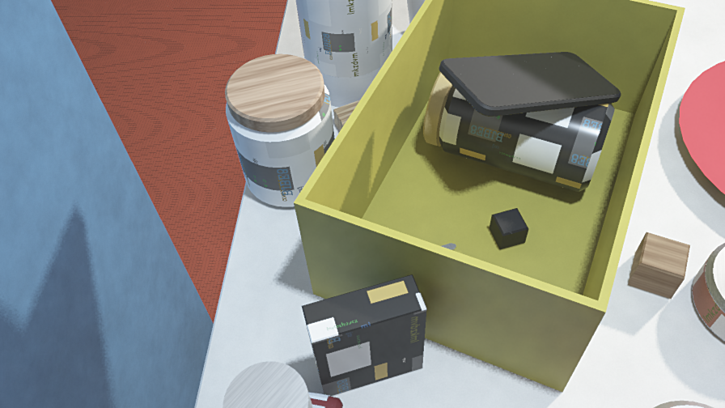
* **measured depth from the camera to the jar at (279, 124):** 48.4 centimeters
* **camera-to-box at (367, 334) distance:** 40.1 centimeters
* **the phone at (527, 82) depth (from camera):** 49.2 centimeters
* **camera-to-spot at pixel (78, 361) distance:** 90.4 centimeters
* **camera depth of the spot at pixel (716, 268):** 47.0 centimeters
